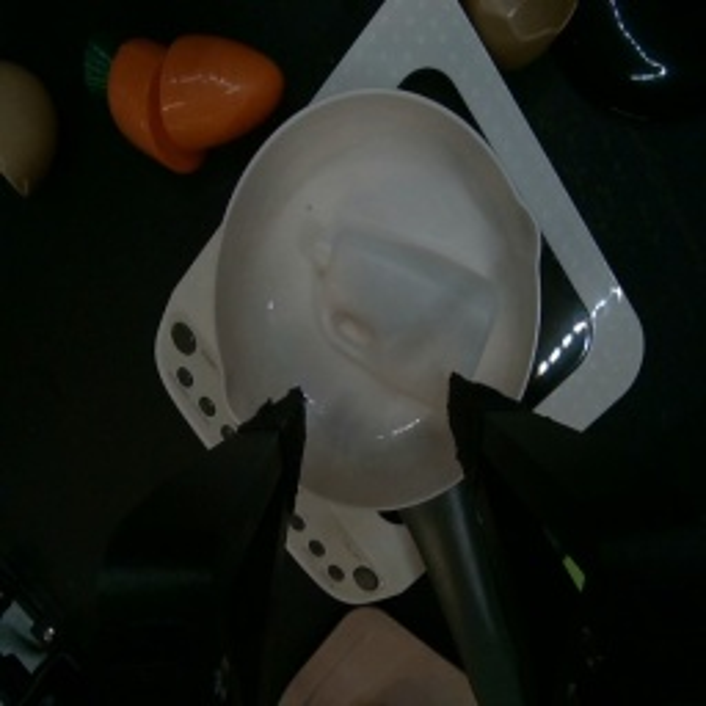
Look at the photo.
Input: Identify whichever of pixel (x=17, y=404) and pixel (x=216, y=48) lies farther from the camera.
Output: Pixel (x=17, y=404)
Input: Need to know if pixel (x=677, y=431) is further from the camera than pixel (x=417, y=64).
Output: Yes
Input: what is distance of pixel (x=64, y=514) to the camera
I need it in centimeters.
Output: 26.1 cm
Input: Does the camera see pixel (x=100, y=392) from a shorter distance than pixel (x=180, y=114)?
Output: No
